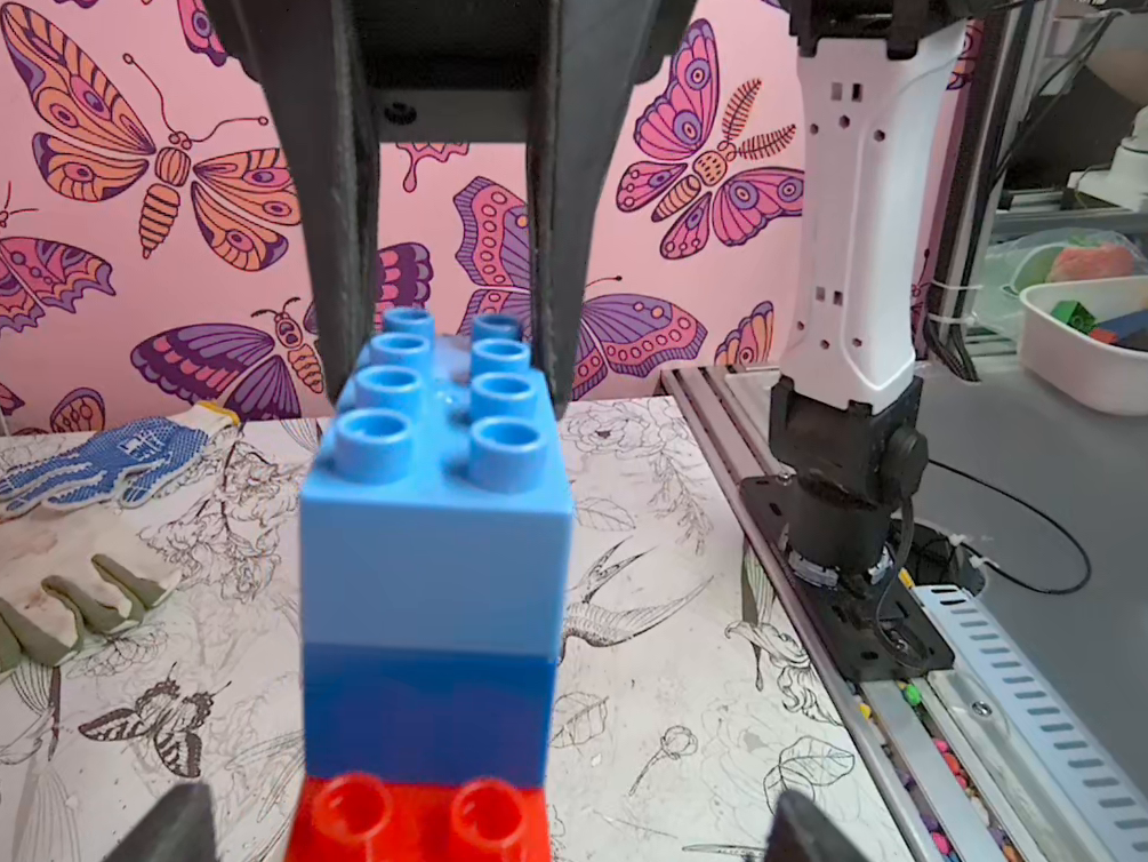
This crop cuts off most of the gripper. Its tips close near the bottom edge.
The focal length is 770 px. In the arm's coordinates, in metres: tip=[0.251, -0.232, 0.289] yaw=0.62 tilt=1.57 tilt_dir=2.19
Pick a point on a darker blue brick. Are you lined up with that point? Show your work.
Darker blue brick: pixel (426, 715)
Spot straight below the gripper: (493, 828)
Offset right in the picture ≈ -0.007 m
Offset up in the picture ≈ 0.004 m
Picture right, in the arm's axes = (cos(yaw), sin(yaw)) = (cos(0.62), sin(0.62)) = (0.814, 0.581)
Picture up, in the arm's axes = (-sin(yaw), cos(yaw)) = (-0.581, 0.814)
Move = offset right · picture right + offset up · picture up = -0.007 · (0.814, 0.581) + 0.004 · (-0.581, 0.814) = (-0.008, -0.001) m
Target = tip + move = (0.251, -0.232) + (-0.008, -0.001) = (0.243, -0.233) m
Length of the move = √((-0.008)² + (-0.001)²) = 0.008 m
Lined up (within 0.02 m)? 0.008 < 0.02, so yes
